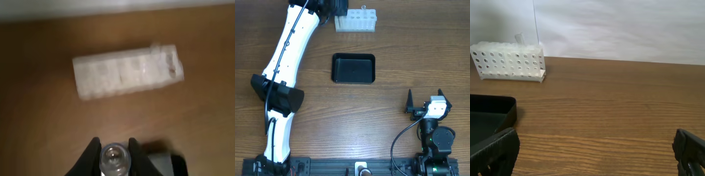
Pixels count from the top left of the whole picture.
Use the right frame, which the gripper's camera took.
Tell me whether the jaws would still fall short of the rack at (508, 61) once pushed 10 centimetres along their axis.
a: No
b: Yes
b
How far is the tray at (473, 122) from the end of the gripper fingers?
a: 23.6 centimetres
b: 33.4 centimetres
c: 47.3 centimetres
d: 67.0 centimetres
b
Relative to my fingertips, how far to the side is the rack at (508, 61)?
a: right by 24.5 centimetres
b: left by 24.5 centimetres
b
